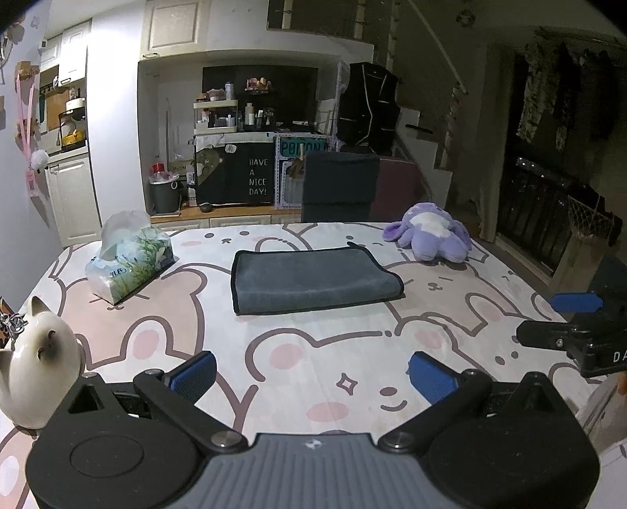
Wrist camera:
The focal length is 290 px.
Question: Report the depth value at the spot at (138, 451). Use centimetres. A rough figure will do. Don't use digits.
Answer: Five centimetres

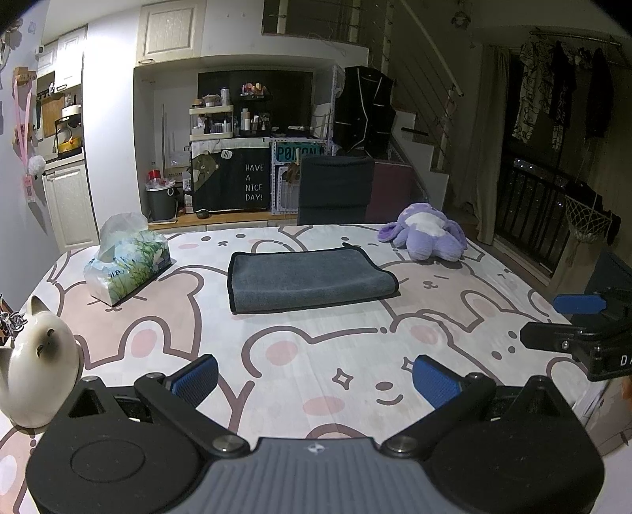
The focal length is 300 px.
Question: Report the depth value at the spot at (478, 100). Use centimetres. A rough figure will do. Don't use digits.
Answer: Two hundred thirty-three centimetres

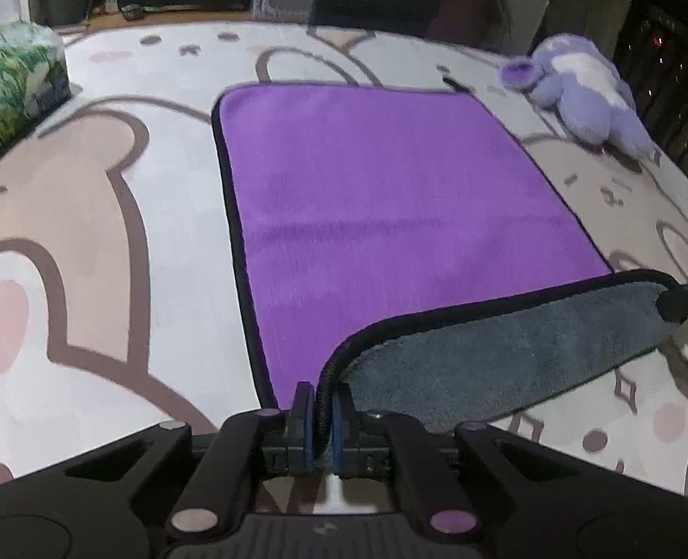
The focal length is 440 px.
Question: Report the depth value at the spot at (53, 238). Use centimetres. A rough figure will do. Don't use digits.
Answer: Twenty-three centimetres

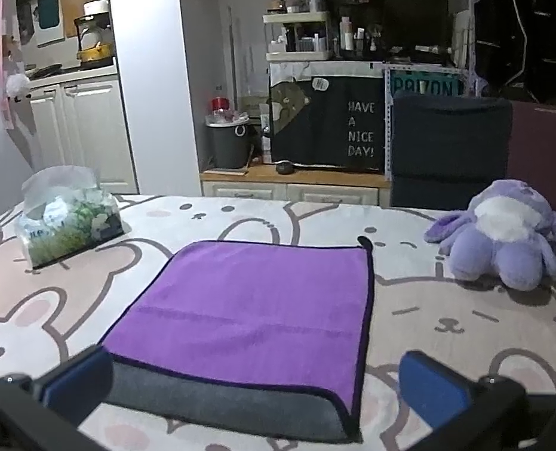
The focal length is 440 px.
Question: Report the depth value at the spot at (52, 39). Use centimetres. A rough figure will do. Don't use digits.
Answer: Two hundred eighty-five centimetres

